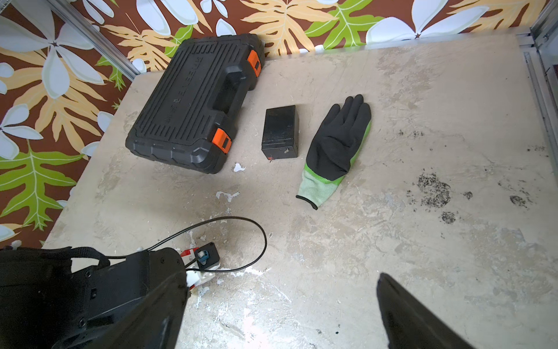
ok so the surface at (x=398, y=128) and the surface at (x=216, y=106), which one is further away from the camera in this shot the surface at (x=216, y=106)
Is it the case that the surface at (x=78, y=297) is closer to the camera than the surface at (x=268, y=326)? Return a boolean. true
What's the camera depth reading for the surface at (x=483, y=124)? about 351 mm
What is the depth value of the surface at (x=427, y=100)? about 396 mm
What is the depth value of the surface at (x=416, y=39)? about 461 mm
